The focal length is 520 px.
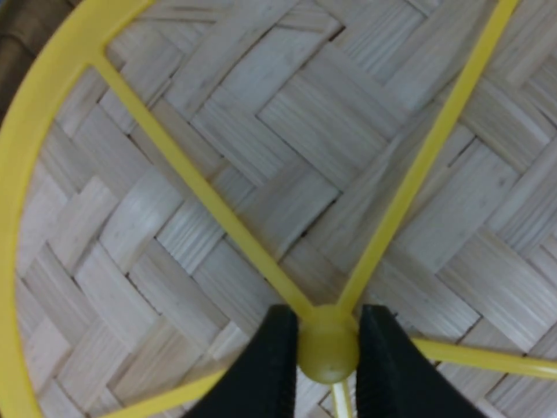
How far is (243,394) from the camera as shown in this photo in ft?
0.263

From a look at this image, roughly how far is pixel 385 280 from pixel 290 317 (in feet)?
0.096

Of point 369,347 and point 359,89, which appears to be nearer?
point 369,347

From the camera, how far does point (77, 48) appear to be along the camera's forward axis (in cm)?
14.6

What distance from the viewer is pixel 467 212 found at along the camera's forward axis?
12.1 centimetres

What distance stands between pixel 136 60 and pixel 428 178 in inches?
3.23

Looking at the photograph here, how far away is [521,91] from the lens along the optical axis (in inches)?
4.77

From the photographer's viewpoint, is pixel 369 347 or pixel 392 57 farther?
pixel 392 57

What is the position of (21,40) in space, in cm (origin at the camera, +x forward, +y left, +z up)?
(16.1, 7.5, 4.9)

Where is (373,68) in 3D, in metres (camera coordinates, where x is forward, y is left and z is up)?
(0.128, -0.023, 0.034)

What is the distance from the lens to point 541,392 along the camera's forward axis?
0.384 feet

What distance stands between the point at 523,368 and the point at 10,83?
16.2 cm

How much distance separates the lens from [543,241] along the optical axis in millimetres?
119

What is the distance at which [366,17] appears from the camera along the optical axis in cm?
13.0

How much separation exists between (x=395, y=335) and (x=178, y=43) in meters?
0.093

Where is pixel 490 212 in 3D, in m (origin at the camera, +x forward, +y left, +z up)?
(0.120, -0.050, -0.001)

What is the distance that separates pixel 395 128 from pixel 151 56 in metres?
0.067

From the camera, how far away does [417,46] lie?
0.126 meters

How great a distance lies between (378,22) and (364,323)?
73 mm

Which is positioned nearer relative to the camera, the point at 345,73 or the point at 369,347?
the point at 369,347

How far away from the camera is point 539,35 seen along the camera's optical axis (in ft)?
0.400
